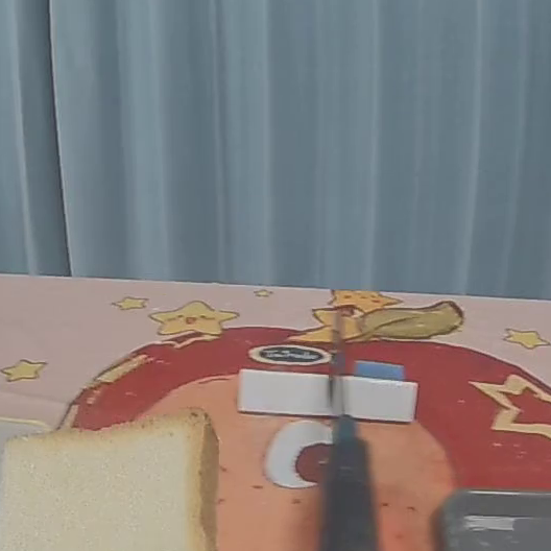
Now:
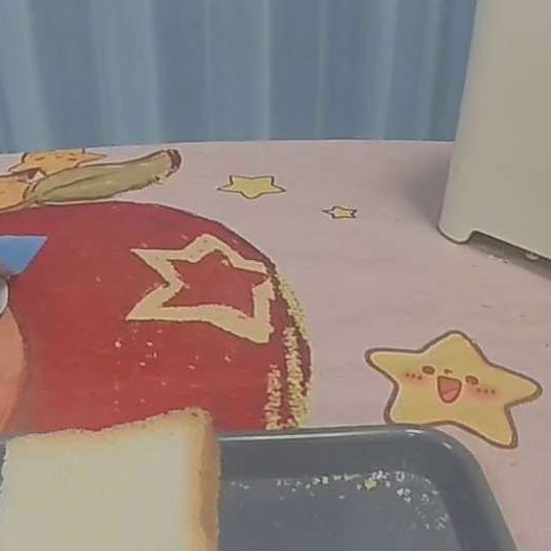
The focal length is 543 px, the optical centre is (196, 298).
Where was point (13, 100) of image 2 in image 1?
[241, 224]
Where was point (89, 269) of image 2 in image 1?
[451, 394]
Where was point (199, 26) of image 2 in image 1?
[416, 176]
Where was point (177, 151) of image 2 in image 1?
[456, 303]
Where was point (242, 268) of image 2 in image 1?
[548, 400]
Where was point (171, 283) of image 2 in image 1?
[509, 407]
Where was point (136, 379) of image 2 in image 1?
[519, 465]
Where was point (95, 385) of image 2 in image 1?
[497, 468]
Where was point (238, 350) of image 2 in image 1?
out of view
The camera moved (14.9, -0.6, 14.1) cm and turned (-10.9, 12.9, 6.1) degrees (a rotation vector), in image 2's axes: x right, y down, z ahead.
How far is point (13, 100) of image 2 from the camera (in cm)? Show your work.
In image 1: (241, 224)
Lens distortion: too large to triangulate
Estimated depth ≈ 89.6 cm
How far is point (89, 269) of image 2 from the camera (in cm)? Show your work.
In image 1: (451, 394)
Lens distortion: too large to triangulate
Estimated depth ≈ 26.1 cm
